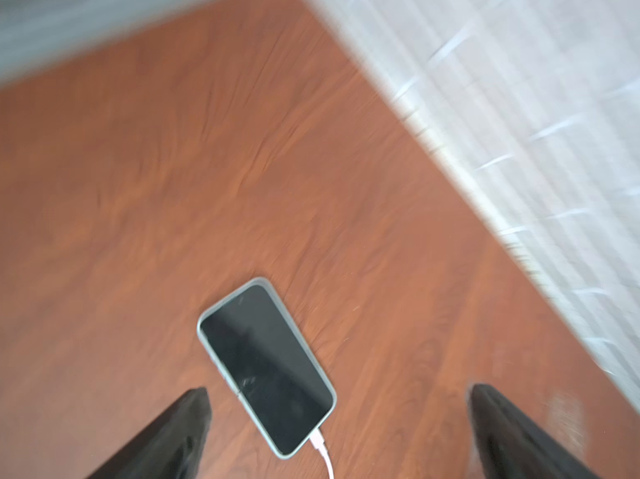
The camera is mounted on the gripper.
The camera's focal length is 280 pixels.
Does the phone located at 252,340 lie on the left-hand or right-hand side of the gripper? Left, as far as I can tell.
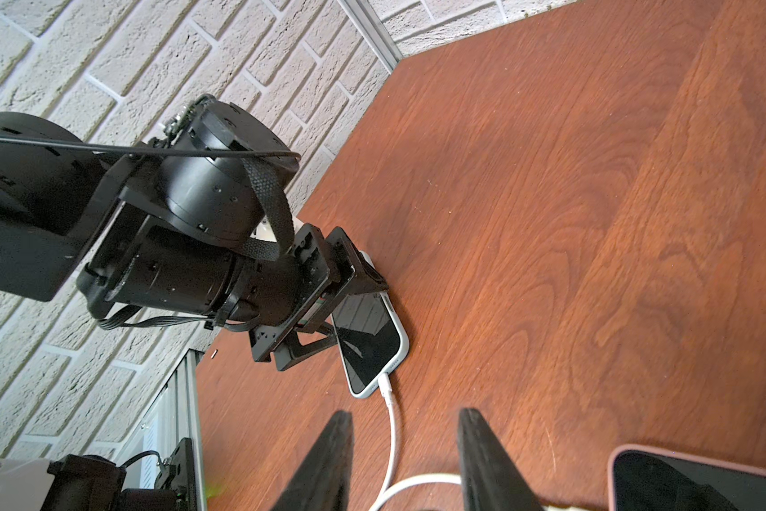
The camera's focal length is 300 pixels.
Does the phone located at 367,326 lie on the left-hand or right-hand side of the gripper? Left, as far as I can tell.
